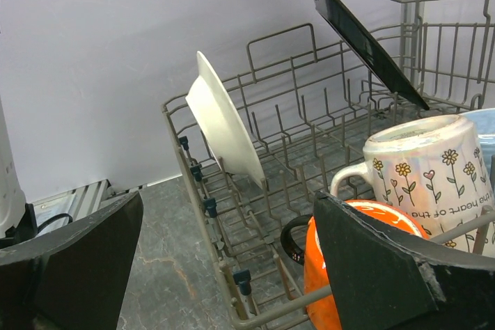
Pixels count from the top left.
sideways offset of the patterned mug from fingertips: Right 6 inches
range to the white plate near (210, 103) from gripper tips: 9 inches
